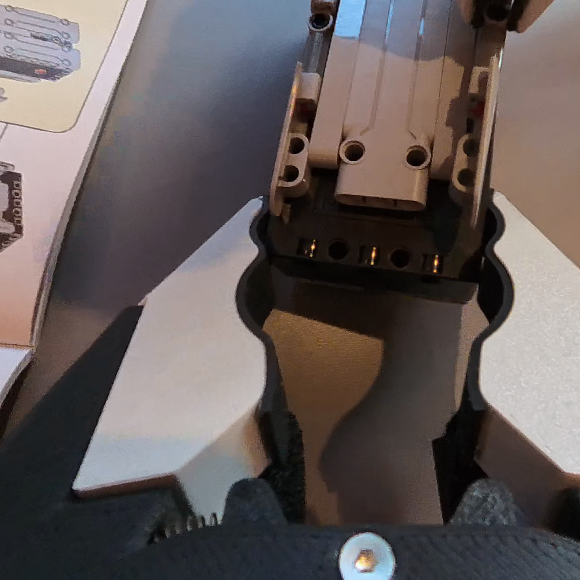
<question>If you stretched a string from the point at 383,365 straight to the open instruction booklet @ 7,57, how long would it be?</question>
<answer>15.1 centimeters</answer>
<question>If you stretched a string from the point at 119,132 straight to the point at 553,328, how long would it be?</question>
<answer>14.2 centimeters</answer>
<question>If you stretched a string from the point at 180,112 straight to the point at 406,62, how long would it be?</question>
<answer>8.0 centimeters</answer>
<question>If you stretched a string from the point at 442,347 straight to the point at 37,19, how long would it be?</question>
<answer>17.0 centimeters</answer>
<question>Tell me how far into the scene the point at 406,62 sits, measured from the camera.</question>
<answer>11.4 centimeters</answer>
